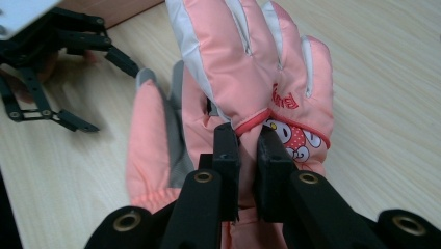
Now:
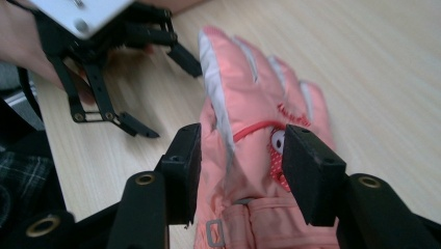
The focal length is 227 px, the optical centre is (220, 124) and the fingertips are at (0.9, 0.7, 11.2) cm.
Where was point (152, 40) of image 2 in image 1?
[89, 46]
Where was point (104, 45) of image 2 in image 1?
[37, 50]
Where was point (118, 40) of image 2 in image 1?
[52, 47]
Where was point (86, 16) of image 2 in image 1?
[5, 21]
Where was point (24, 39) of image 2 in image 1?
out of view
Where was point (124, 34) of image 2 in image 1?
[58, 41]
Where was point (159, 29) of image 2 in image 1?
[93, 35]
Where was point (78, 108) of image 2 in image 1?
[14, 107]
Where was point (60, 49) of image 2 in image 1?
out of view
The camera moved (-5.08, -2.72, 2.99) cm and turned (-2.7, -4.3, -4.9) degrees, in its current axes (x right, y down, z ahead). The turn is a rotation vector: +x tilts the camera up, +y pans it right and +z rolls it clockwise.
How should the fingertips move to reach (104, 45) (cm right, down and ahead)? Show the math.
Same point in image 1: (37, 50)
Lens distortion: small
Without the rotation = (37, 50) rotated by (2.7, 4.3, 4.9) degrees = (68, 28)
Disparity in x = 68 − 104 = -36 px
Pixels from centre = 68 − 220 = -152 px
Depth = (focal length × move right − pixels from centre × move ahead) / disparity = (227 × (-5.08) − (-152) × 2.99) / (-36) = (-1153.16 − (-454.48)) / (-36) = -698.68 / (-36) = 19.4 cm
Right of the camera = (x − centre x) × depth / focal length = (104 − 220) × 19.4 / 227 = -9.9 cm
Down from the camera = (y − centre y) × depth / focal length = (45 − 124) × 19.4 / 227 = -6.8 cm
From the fingertips = (right, down, depth) − fingertips = (-9.9, -6.8, 19.4) − (0.9, 0.7, 11.2) = (-10.8, -7.5, 8.2) cm
Between the fingers? no
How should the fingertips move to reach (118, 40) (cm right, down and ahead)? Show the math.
Same point in image 1: (52, 47)
Lens distortion: small
Without the rotation = (52, 47) rotated by (2.7, 4.3, 4.9) degrees = (82, 26)
Disparity in x = 82 − 118 = -36 px
Pixels from centre = 82 − 220 = -138 px
Depth = (focal length × move right − pixels from centre × move ahead) / disparity = (227 × (-5.08) − (-138) × 2.99) / (-36) = (-1153.16 − (-412.62)) / (-36) = -740.54 / (-36) = 20.6 cm
Right of the camera = (x − centre x) × depth / focal length = (118 − 220) × 20.6 / 227 = -9.3 cm
Down from the camera = (y − centre y) × depth / focal length = (40 − 124) × 20.6 / 227 = -7.6 cm
From the fingertips = (right, down, depth) − fingertips = (-9.3, -7.6, 20.6) − (0.9, 0.7, 11.2) = (-10.2, -8.3, 9.4) cm
Between the fingers? no
